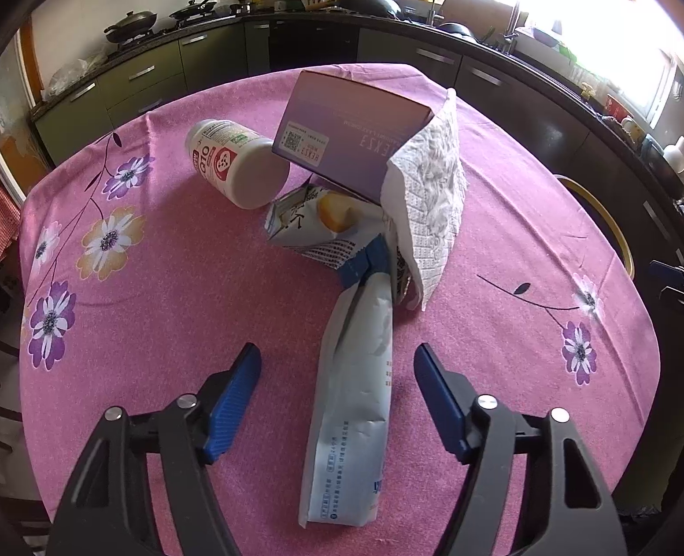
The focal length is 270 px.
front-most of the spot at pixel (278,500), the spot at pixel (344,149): spot at pixel (278,500)
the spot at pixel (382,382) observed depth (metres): 0.10
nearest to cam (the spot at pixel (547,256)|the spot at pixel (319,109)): spot at pixel (319,109)
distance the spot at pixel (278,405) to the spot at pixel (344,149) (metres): 0.12
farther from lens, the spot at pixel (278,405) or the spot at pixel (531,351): spot at pixel (531,351)
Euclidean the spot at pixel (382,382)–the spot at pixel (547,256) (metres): 0.18
